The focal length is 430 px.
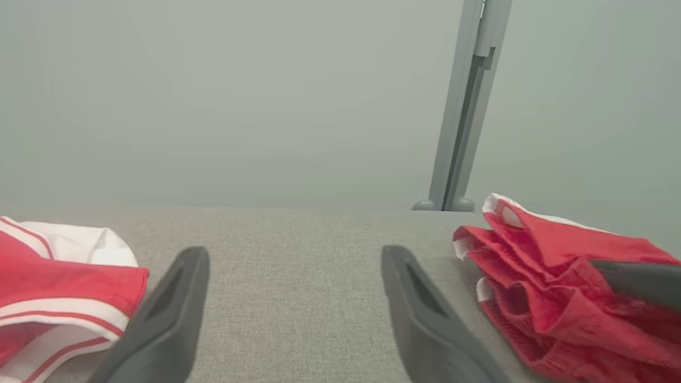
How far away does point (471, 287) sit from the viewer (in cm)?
32.8

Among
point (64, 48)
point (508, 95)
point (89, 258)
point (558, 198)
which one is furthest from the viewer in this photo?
point (558, 198)

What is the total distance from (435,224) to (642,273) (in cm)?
21.4

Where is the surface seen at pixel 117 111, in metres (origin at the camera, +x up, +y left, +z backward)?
(0.131, 0.363, -0.689)

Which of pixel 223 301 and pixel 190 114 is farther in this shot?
pixel 190 114

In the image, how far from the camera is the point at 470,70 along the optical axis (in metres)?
0.728

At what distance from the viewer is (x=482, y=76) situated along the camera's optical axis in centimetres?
73.4

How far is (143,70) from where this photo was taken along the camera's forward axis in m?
0.668

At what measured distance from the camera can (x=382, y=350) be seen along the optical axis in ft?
0.857

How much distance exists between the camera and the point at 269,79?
69.4 cm

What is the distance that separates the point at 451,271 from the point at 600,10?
57.6 cm

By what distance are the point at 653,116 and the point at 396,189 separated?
44.9 cm

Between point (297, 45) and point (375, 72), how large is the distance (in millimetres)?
129

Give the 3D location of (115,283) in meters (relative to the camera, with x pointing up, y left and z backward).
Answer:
(-0.053, 0.129, -0.235)

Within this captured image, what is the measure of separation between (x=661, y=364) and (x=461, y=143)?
23.03 inches

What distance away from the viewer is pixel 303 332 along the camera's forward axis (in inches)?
10.67

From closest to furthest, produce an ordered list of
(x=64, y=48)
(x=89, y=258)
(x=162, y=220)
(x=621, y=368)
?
(x=621, y=368)
(x=89, y=258)
(x=162, y=220)
(x=64, y=48)

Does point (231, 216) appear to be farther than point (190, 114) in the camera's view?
No

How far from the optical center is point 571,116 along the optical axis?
30.36 inches

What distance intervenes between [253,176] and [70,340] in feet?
1.806

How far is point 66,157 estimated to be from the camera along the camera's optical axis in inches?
27.97

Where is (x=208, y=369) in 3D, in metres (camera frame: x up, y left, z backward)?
(-0.103, 0.076, -0.238)

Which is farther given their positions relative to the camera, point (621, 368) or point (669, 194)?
point (669, 194)
